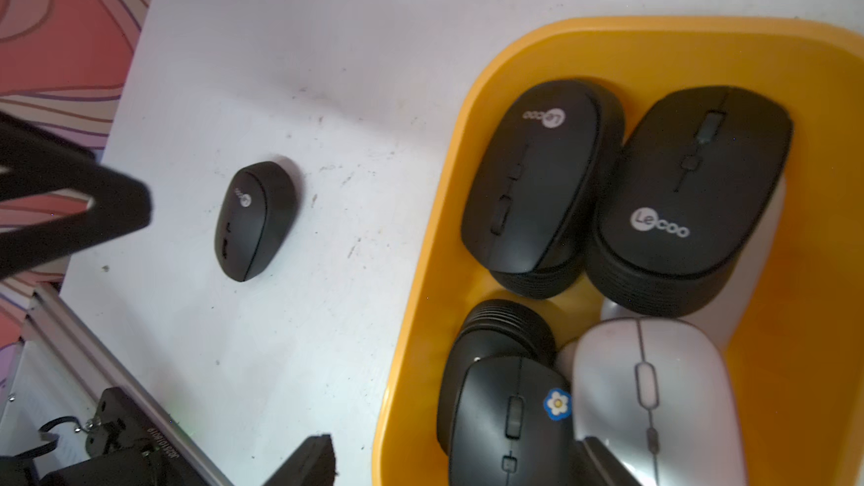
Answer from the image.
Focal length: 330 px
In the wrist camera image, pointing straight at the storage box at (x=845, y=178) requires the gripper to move up.
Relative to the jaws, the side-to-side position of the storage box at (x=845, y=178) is 14.5 cm to the right.
